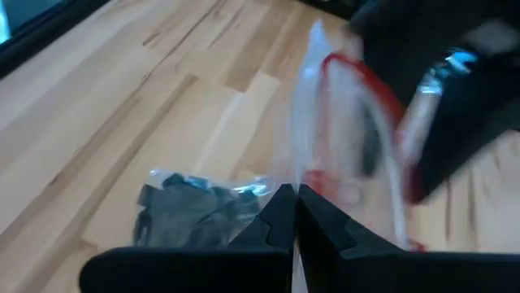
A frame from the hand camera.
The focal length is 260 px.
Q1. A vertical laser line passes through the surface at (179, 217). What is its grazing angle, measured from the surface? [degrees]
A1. 81

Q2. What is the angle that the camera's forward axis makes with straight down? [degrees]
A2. 32

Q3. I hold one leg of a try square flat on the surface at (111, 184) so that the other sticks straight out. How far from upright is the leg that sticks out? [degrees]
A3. 0

